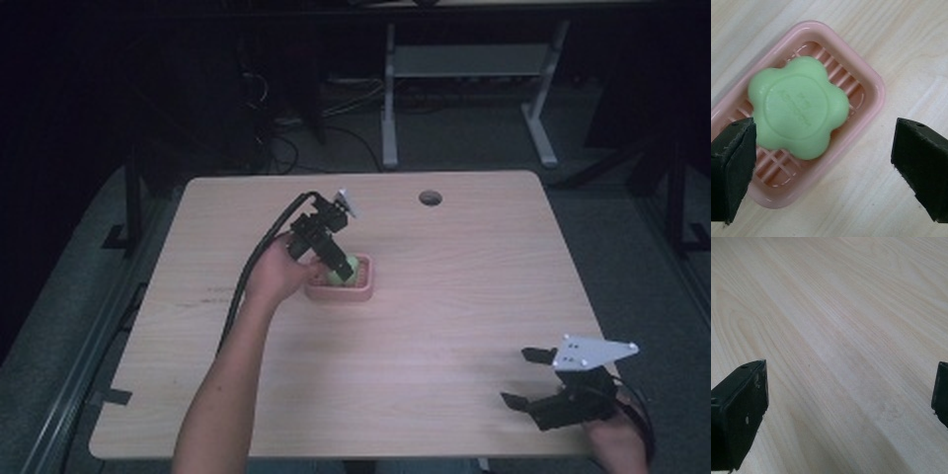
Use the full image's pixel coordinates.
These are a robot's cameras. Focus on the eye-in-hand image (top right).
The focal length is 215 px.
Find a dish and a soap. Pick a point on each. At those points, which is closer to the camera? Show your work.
Dish: at (865, 86), depth ≈ 15.5 cm
Soap: at (797, 107), depth ≈ 12.7 cm
Comparison: 12.7 < 15.5
Answer: soap
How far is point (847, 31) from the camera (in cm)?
18.2
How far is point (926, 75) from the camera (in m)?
0.183
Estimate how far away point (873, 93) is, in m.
0.150
